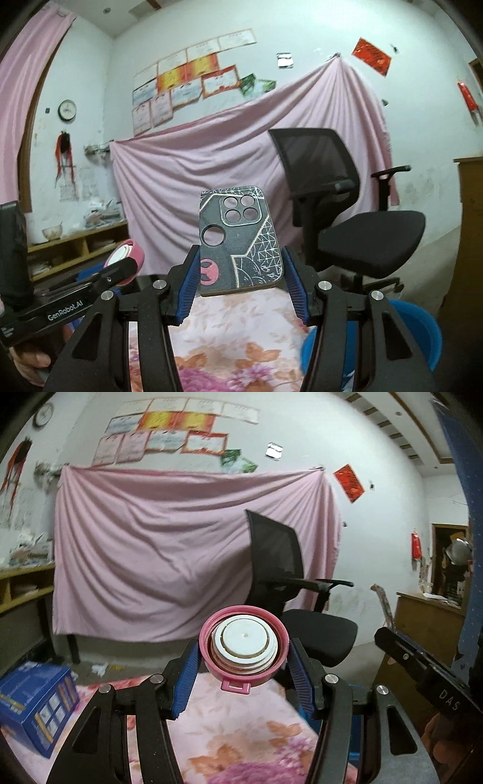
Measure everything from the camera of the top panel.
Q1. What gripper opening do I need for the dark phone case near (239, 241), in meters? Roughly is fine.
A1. 0.05 m.

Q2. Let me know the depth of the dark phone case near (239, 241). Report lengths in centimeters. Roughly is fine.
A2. 11 cm.

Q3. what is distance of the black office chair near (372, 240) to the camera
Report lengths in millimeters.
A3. 471 mm.

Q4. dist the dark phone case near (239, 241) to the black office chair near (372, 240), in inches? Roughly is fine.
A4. 22 in.

